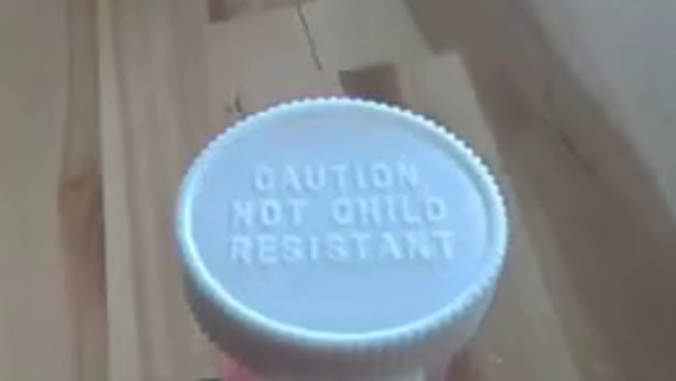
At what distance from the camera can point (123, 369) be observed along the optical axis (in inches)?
9.43

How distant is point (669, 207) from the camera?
0.880 ft

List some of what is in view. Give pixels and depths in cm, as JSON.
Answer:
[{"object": "pink bottle", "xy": [322, 332], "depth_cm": 6.3}]

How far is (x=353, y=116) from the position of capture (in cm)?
7.7

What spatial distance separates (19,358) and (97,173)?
73mm

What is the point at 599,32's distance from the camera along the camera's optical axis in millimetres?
316

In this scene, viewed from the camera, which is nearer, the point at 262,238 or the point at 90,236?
the point at 262,238

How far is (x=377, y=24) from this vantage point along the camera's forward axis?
325 mm

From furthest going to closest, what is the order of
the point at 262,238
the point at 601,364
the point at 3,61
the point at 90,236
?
1. the point at 3,61
2. the point at 90,236
3. the point at 601,364
4. the point at 262,238

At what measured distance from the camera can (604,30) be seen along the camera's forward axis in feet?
1.04

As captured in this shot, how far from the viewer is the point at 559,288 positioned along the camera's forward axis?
25.2 cm

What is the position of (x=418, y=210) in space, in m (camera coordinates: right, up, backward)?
(0.006, -0.002, -0.070)

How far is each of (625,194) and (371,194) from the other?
8.59 inches

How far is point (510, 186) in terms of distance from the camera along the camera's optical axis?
0.28 m

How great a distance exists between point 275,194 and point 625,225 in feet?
0.70

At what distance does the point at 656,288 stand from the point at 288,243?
207mm

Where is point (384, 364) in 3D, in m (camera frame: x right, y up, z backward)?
(0.003, -0.013, -0.065)

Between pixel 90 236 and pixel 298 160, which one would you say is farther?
pixel 90 236
